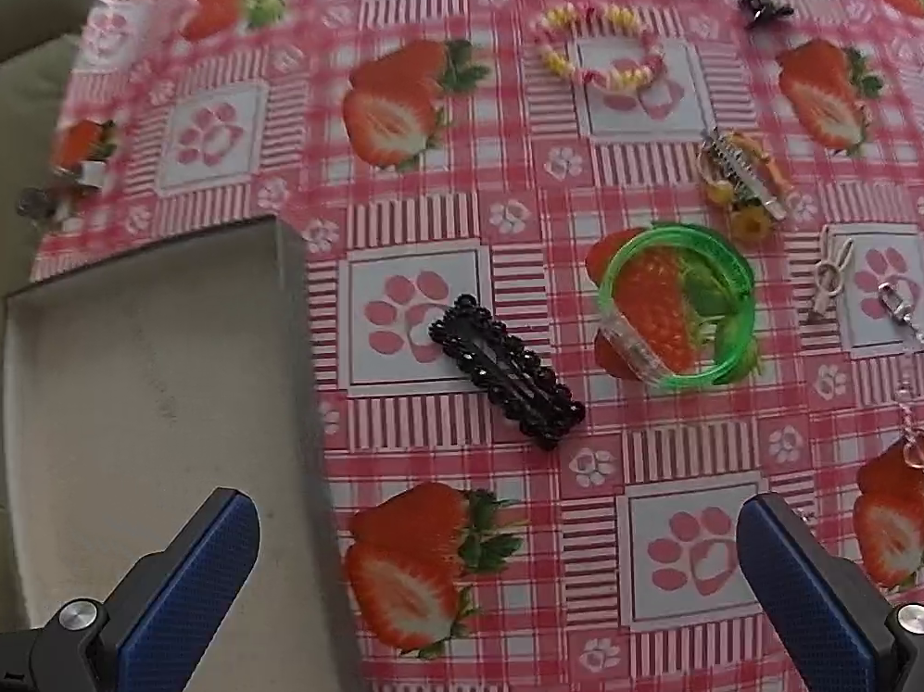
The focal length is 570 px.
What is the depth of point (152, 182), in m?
0.30
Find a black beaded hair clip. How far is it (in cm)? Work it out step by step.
Position in the image: (525, 389)
Opposite edges: (447, 311), (569, 432)
Apparent size = √((569 − 447)² + (432 − 311)²) = 172 px
Physical size ≈ 7.8 cm
Depth = focal length × physical size / apparent size = 570 × 7.8 / 172 = 25.8 cm
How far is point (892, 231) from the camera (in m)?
0.26
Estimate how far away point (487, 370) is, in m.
0.26
